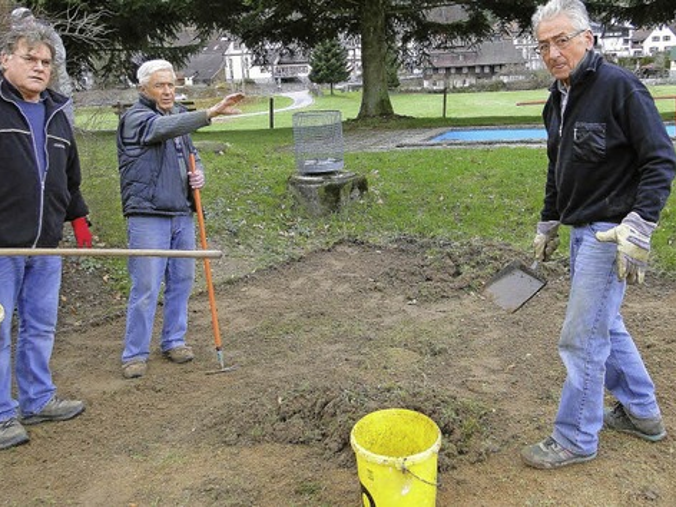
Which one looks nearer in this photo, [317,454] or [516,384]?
[317,454]

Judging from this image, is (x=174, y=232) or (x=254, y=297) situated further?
(x=254, y=297)

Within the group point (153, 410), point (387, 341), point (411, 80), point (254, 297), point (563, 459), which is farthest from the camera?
point (411, 80)

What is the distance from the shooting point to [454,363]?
4.66 meters

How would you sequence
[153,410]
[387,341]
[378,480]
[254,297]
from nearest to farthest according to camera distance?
[378,480] < [153,410] < [387,341] < [254,297]

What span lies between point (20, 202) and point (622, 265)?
284 cm

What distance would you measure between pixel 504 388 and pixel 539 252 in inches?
36.7

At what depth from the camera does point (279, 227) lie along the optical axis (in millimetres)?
8338

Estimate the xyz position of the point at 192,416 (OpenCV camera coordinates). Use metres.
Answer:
(-0.80, 0.90, 4.09)

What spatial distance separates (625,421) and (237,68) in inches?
3018

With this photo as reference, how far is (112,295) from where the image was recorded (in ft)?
21.1

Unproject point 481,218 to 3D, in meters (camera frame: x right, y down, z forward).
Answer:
(1.62, -0.40, 8.16)

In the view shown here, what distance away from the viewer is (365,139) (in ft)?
49.4

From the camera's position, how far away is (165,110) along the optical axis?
14.7 feet

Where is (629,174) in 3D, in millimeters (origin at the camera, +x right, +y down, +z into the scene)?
(1207, -329, 2967)

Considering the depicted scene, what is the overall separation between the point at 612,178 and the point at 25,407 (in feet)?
10.6

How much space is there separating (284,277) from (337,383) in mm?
2667

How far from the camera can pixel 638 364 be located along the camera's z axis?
3365 millimetres

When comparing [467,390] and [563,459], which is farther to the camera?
[467,390]

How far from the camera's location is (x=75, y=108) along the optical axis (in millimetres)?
8697

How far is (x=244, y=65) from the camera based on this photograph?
65.8 m

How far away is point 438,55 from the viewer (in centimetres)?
6203

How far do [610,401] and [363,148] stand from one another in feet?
33.0
